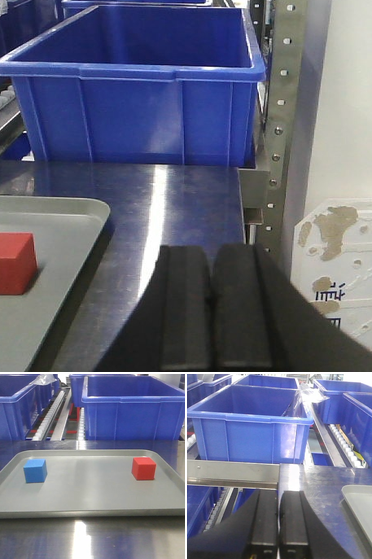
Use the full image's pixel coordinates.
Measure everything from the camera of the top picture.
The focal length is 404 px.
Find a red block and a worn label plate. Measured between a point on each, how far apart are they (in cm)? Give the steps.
Red block: at (4, 263), depth ≈ 29.4 cm
Worn label plate: at (365, 266), depth ≈ 83.9 cm
Gap across the image ≈ 48.9 cm
Depth gap = 83.9 - 29.4 = 54.5 cm
Straight-line distance = √(gap across the image² + depth gap²) = √(48.9² + 54.5²) = 73.2 cm
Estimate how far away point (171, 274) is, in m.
0.098
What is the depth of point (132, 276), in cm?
34.0
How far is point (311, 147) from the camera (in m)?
0.771
